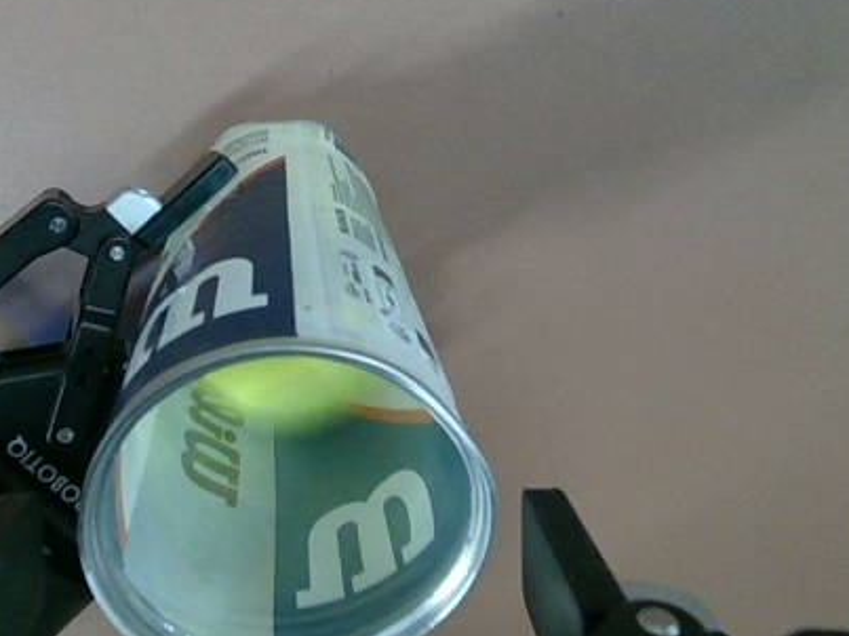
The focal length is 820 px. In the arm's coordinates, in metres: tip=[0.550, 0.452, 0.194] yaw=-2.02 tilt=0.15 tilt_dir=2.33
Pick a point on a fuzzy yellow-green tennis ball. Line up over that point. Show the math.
Fuzzy yellow-green tennis ball: pixel (293, 392)
Going straight down, the gripper lands at: (304, 386)
Gap right in the picture ≈ -0.002 m
Gap up in the picture ≈ -0.002 m
Picture right, in the arm's axes = (cos(yaw), sin(yaw)) = (cos(-2.02), sin(-2.02)) = (-0.434, -0.901)
Picture up, in the arm's axes = (-sin(yaw), cos(yaw)) = (0.901, -0.434)
Move = gap right · picture right + gap up · picture up = -0.002 · (-0.434, -0.901) + (-0.002) · (0.901, -0.434) = (-0.001, 0.003) m
New position = tip + move = (0.550, 0.452) + (-0.001, 0.003) = (0.549, 0.455) m
Distance to move = √((-0.001)² + 0.003²) = 0.003 m
Lined up before moving (within 0.02 m)? 0.003 < 0.02, so yes
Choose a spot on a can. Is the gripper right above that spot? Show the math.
Can: pixel (287, 514)
Going straight down, the gripper lands at: (304, 386)
Gap right in the picture ≈ -0.002 m
Gap up in the picture ≈ -0.019 m
Picture right, in the arm's axes = (cos(yaw), sin(yaw)) = (cos(-2.02), sin(-2.02)) = (-0.434, -0.901)
Picture up, in the arm's axes = (-sin(yaw), cos(yaw)) = (0.901, -0.434)
Move = gap right · picture right + gap up · picture up = -0.002 · (-0.434, -0.901) + (-0.019) · (0.901, -0.434) = (-0.016, 0.010) m
New position = tip + move = (0.550, 0.452) + (-0.016, 0.010) = (0.534, 0.462) m
Distance to move = √((-0.016)² + 0.010²) = 0.019 m
Lined up (within 0.02 m)? 0.019 < 0.02, so yes
